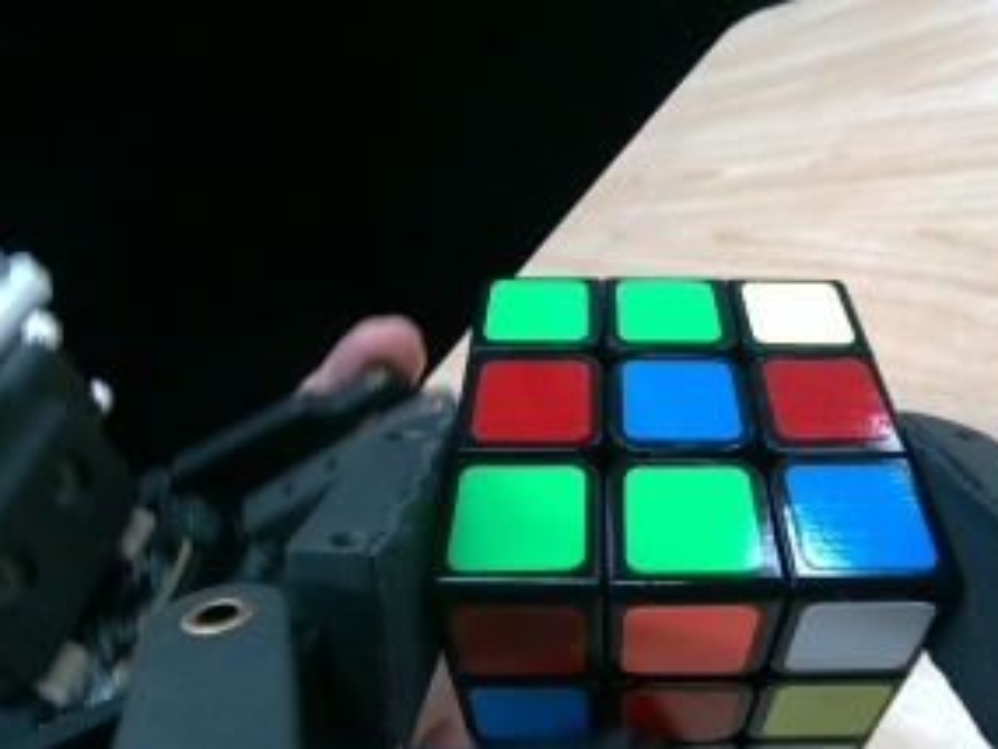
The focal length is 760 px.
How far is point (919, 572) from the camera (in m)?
0.079
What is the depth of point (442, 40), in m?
1.044
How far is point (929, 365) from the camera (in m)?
0.267
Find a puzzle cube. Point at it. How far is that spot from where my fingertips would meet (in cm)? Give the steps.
Where the fingertips would meet: at (671, 464), depth ≈ 11.2 cm
Puzzle cube: at (691, 582), depth ≈ 7.6 cm
Ahead = object depth - fingertip depth = 7.6 - 11.2 = -3.6 cm
Right of the fingertips ≈ -0.1 cm
Down from the fingertips ≈ 1.0 cm
Distance = sqrt(ahead^2 + right^2 + down^2) = sqrt((-3.6)^2 + (-0.1)^2 + 1.0^2) = 3.7 cm
